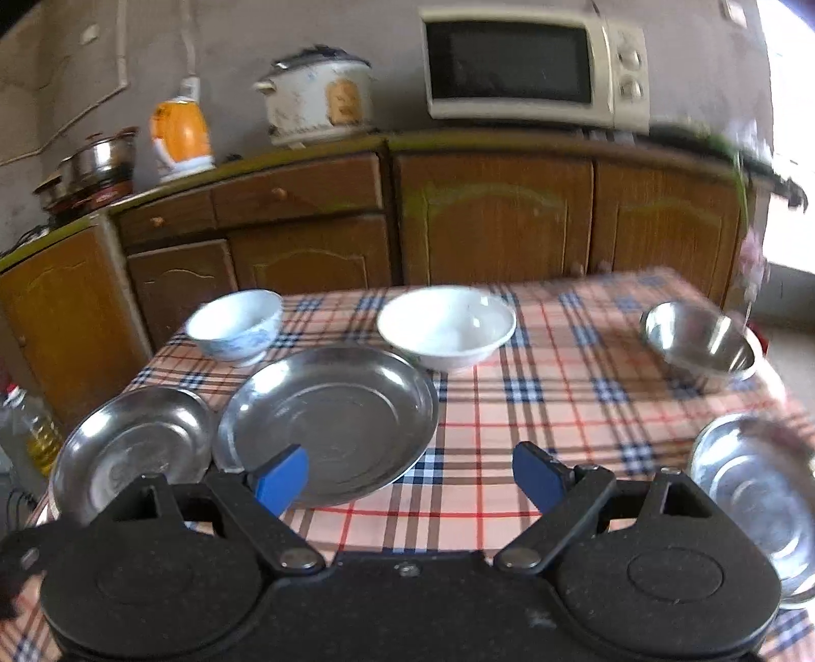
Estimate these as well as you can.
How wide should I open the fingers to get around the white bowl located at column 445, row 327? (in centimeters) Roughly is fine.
15cm
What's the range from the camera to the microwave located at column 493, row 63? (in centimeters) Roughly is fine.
57cm
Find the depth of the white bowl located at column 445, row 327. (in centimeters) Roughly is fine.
47cm
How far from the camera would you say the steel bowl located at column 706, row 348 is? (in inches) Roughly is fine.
15in
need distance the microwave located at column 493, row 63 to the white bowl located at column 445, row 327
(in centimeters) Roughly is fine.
56cm
